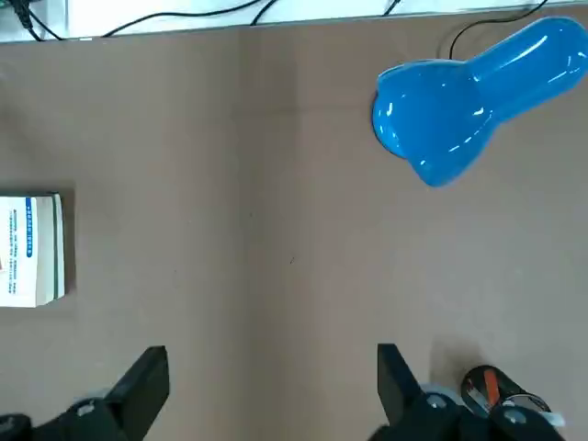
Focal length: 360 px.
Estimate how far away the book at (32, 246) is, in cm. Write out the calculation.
Physical span ≈ 16.8 cm
Opposite edges: (32, 196), (32, 307)
Apparent span = 307 - 196 = 111 px
Distance from the camera = focal length · physical span / apparent span = 360 · 16.8 / 111 = 54.5 cm
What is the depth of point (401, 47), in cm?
56.4
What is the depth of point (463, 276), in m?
0.58
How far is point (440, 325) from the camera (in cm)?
58.2
